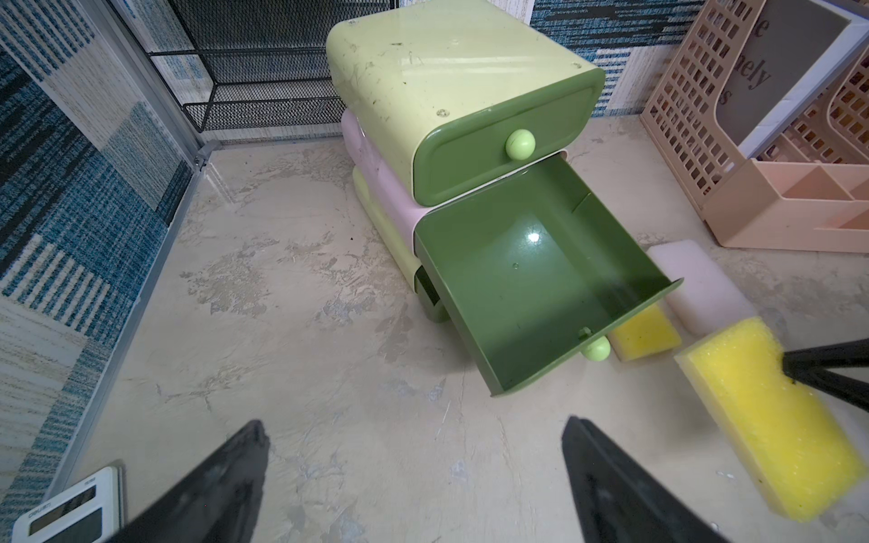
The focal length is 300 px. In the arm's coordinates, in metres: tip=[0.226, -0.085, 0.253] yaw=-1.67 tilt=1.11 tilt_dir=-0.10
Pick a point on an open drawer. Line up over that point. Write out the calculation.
Open drawer: at (517, 291)
Where the gripper would land: (419, 483)
Gap right in the image ≈ 0.100 m
Gap up in the image ≈ 0.149 m
Image right, in the arm's axes = (cos(yaw), sin(yaw)) = (cos(-1.67), sin(-1.67)) = (-0.099, -0.995)
Image up, in the arm's axes = (-sin(yaw), cos(yaw)) = (0.995, -0.099)
Move = gap right · image right + gap up · image up = 0.100 · (-0.099, -0.995) + 0.149 · (0.995, -0.099) = (0.138, -0.114) m
Target = tip + move = (0.226, -0.085) + (0.138, -0.114) = (0.364, -0.199) m
Length of the move = √(0.138² + (-0.114)²) = 0.179 m
Lined up before moving (within 0.02 m)? 0.179 ≥ 0.02, so no
